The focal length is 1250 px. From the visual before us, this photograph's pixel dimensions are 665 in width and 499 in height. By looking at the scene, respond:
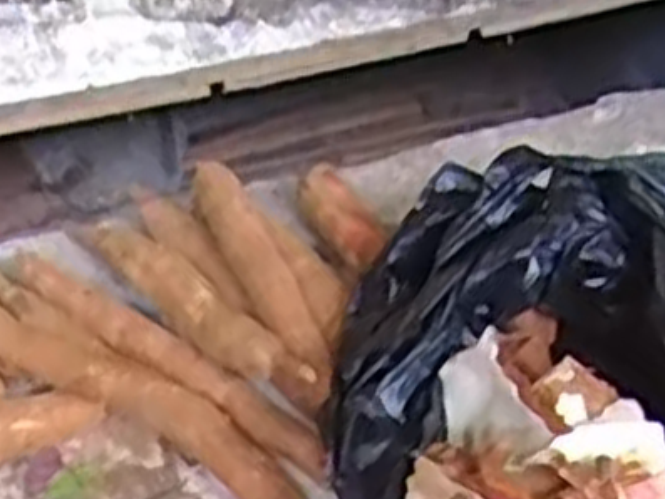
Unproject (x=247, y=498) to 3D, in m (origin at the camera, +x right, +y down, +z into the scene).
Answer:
(-0.044, 0.129, 0.644)

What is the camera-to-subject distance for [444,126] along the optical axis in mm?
1876

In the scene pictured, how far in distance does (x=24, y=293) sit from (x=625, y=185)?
35.3 cm

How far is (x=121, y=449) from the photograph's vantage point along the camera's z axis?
2.296ft

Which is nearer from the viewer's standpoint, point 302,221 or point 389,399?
point 389,399

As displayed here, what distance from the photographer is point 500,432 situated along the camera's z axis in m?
0.621

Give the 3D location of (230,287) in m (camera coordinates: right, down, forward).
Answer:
(-0.060, 0.023, 0.740)

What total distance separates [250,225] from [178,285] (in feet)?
0.181

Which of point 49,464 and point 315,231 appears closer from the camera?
point 49,464

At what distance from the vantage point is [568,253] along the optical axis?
2.194 feet

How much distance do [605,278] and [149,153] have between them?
109.7 cm

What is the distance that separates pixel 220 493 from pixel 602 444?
0.208 meters

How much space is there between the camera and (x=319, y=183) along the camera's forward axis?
0.806 m

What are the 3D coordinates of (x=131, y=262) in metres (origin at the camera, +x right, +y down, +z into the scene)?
(-0.120, 0.008, 0.754)

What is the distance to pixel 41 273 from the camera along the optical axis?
0.763 m

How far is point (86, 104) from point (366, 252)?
26.2 centimetres

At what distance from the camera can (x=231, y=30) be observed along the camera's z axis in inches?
37.70

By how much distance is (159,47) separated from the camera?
0.941 m

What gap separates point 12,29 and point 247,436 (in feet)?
1.425

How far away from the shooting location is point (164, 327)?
740mm
